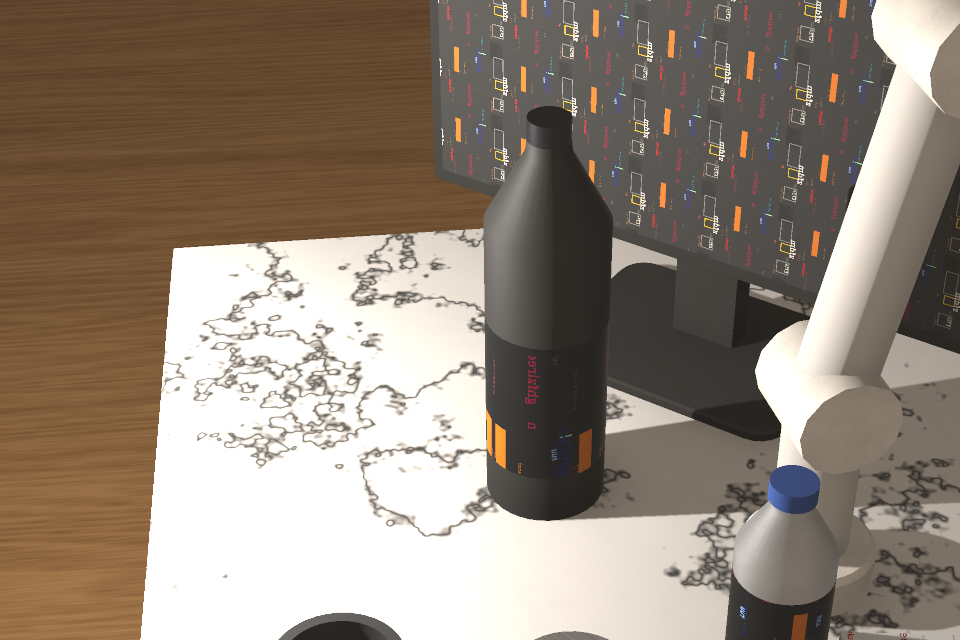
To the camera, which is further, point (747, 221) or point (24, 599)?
point (24, 599)

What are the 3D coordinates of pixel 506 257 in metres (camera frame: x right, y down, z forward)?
(0.018, -0.042, 1.149)

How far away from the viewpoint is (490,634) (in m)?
1.175

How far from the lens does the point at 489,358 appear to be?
121.8 centimetres

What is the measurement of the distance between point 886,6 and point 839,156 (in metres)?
0.270

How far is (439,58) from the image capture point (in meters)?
1.439

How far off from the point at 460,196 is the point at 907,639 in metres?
1.769

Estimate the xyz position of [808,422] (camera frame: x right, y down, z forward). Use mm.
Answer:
(206, 64, 1083)

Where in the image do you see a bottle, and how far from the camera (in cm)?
[547,328], 116.9 cm

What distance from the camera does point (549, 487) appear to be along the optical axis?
1.250 meters

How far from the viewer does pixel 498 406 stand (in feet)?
4.033

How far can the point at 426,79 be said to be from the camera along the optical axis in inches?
124.55

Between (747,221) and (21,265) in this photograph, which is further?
(21,265)

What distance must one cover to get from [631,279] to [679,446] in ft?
0.721

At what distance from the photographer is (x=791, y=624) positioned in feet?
3.462

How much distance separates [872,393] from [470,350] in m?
0.442

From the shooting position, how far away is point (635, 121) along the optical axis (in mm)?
1353

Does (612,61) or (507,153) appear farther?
(507,153)
